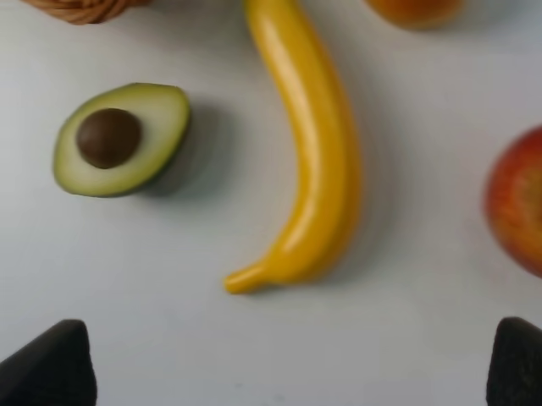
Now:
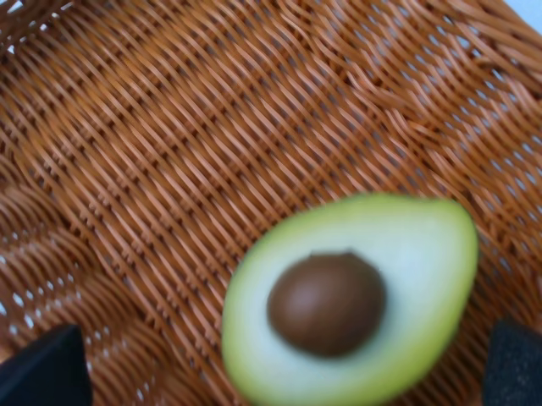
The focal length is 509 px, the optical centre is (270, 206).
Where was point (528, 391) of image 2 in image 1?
on the gripper
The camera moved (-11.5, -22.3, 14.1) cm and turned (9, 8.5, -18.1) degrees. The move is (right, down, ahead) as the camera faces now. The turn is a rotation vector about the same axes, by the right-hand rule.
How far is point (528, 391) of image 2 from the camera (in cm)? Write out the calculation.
In image 1: it moves with the camera, so can't triangulate
Estimated depth ≈ 10.0 cm
